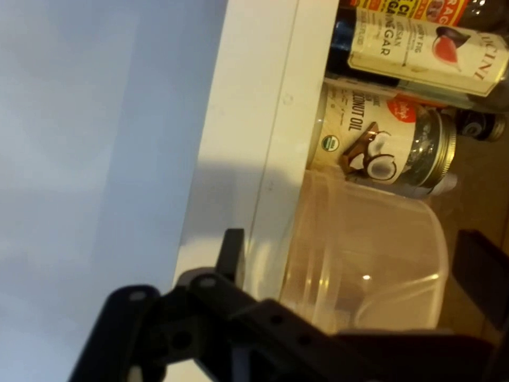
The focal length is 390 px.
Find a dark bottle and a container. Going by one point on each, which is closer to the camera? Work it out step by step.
Dark bottle: at (440, 65), depth ~ 26.6 cm
Container: at (367, 266), depth ~ 18.3 cm
Comparison: 18.3 < 26.6
Closer to the camera: container
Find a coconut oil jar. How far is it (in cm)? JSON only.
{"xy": [384, 138], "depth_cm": 31.8}
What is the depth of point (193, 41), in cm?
46.5
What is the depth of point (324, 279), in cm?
18.1
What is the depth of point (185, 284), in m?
0.116
